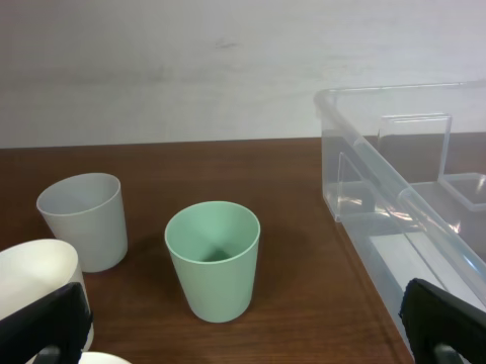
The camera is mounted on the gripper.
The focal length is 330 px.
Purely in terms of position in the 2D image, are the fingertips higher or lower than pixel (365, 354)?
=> In the 2D image, the fingertips appear higher than pixel (365, 354).
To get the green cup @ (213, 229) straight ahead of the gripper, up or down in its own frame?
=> Go down.
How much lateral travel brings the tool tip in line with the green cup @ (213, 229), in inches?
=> 1.3 inches to the left, roughly.
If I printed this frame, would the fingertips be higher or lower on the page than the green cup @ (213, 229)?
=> The fingertips are lower in the frame.
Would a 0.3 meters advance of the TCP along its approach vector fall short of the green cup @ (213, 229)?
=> Nope
